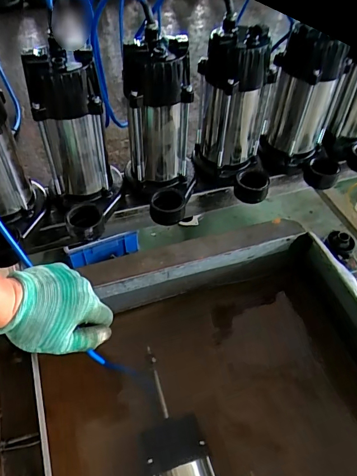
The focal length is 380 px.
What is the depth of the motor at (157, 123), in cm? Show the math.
Opposite edges: (157, 25), (157, 222)
Real size ~ 29.3 cm
Size in pixels = 222 - 25 = 197 px
Distance = focal length * real size / size in pixels = 380 * 29.3 / 197 = 56.5 cm
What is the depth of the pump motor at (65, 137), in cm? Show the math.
Opposite edges: (49, 35), (96, 237)
Real size ~ 29.3 cm
Size in pixels = sqrt((96 - 49)**2 + (237 - 35)**2) = 207 px
Distance = focal length * real size / size in pixels = 380 * 29.3 / 207 = 53.8 cm
